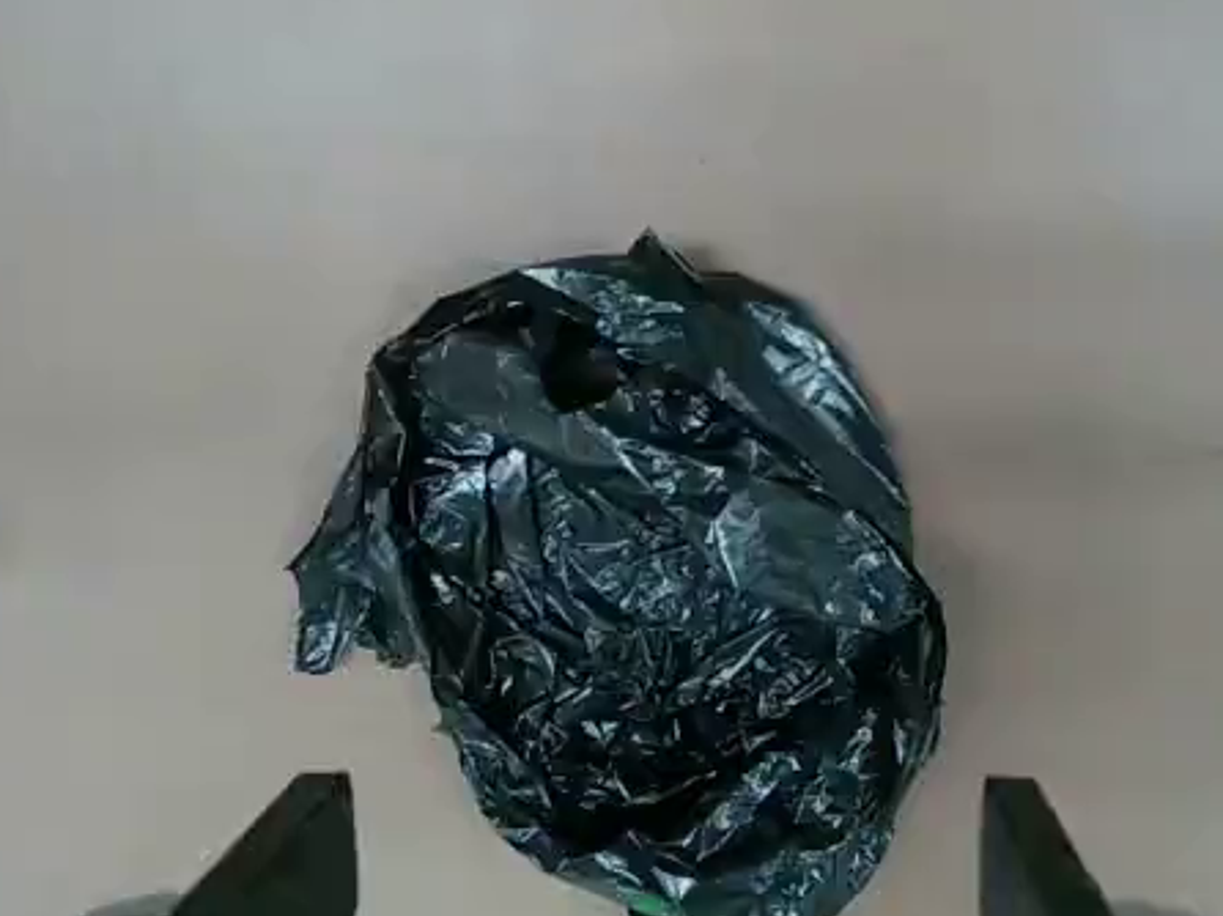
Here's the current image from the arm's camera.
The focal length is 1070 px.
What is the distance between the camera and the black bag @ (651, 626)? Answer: It's roughly 0.612 meters from the lens.
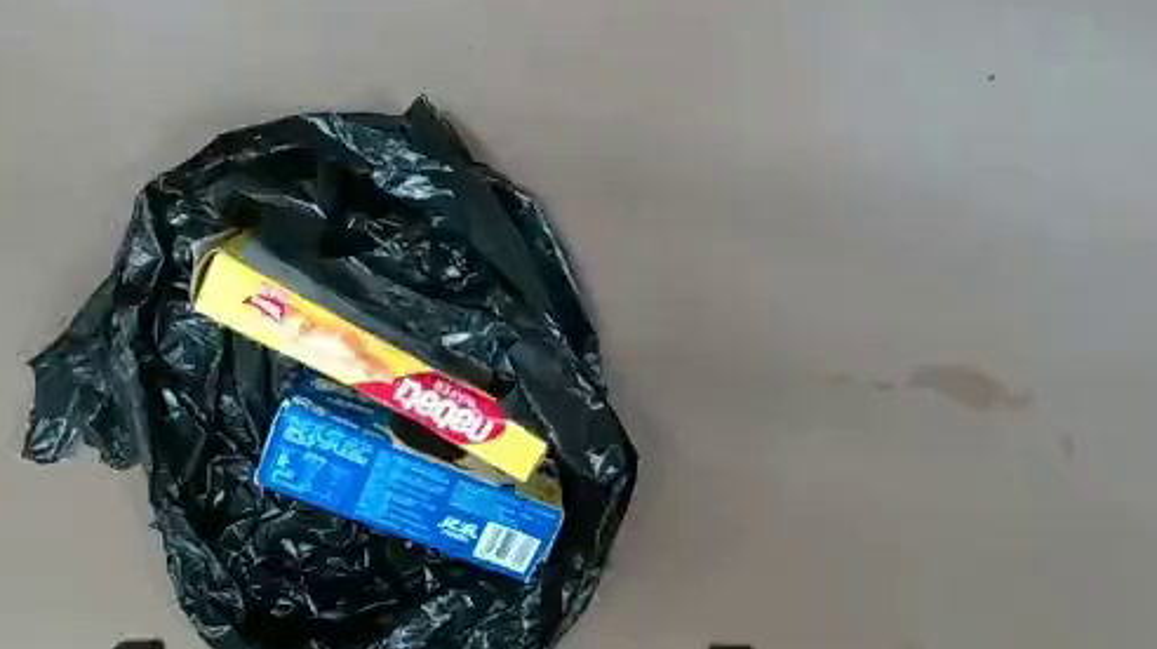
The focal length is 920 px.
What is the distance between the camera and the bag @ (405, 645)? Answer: It's roughly 0.571 meters from the lens.
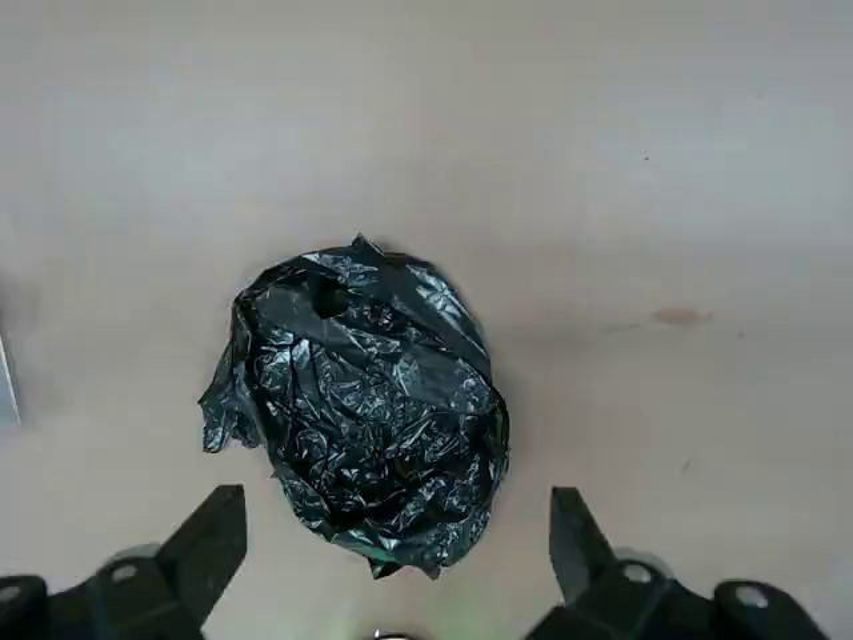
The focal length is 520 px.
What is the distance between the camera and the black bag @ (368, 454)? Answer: It's roughly 0.641 meters from the lens.
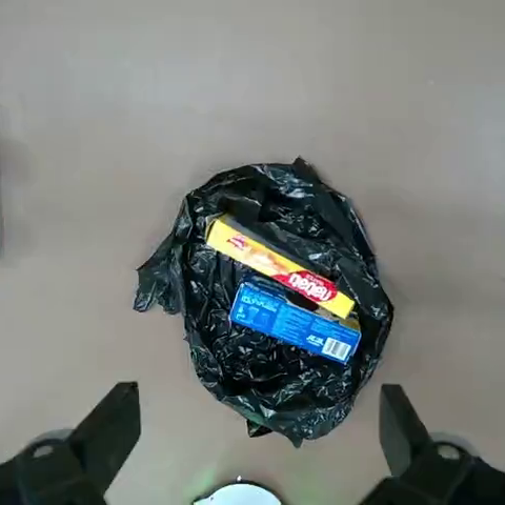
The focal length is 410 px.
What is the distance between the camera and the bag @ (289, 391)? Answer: It's roughly 0.587 meters from the lens.
